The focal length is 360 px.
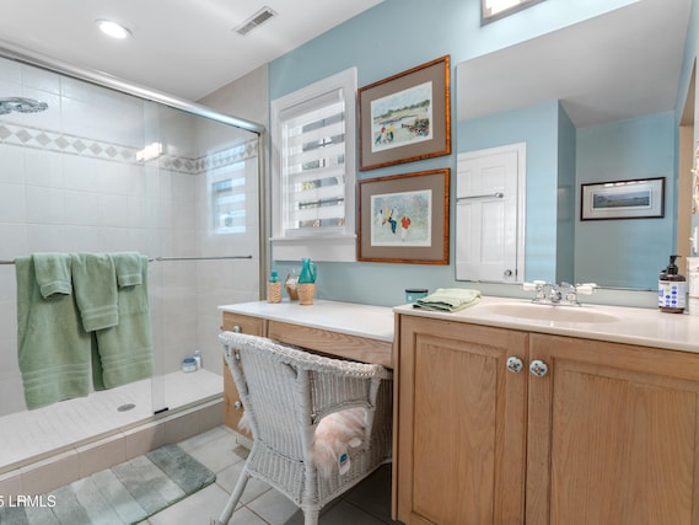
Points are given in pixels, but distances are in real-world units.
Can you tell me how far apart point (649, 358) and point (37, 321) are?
227cm

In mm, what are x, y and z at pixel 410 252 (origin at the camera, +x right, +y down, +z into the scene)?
(312, -50, 1826)

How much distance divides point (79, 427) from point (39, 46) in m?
2.32

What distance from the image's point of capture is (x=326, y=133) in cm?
218

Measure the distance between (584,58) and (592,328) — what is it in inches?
41.6

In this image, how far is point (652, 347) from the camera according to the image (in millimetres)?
818

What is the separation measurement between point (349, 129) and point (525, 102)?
93 centimetres

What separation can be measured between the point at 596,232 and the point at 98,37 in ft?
9.42

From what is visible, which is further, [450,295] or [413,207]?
[413,207]

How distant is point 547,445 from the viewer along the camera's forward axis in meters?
0.97

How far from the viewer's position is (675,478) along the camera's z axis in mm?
806

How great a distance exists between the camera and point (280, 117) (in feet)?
7.97

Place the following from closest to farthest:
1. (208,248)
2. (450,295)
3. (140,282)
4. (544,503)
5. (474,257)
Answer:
(544,503) < (450,295) < (474,257) < (140,282) < (208,248)

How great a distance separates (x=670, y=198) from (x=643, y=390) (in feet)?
2.40

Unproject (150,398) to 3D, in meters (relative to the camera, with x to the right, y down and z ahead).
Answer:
(-1.29, 0.88, 2.36)

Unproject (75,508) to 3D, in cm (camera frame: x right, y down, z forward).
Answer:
(-119, 107, 159)

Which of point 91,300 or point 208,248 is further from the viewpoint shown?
point 208,248

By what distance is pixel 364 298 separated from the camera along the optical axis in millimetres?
2066

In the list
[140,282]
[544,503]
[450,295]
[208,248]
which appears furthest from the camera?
[208,248]

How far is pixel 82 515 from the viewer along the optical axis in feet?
5.06

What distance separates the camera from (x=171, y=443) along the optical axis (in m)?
2.13

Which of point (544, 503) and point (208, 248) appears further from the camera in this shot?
point (208, 248)

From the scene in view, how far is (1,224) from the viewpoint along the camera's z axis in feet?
7.25
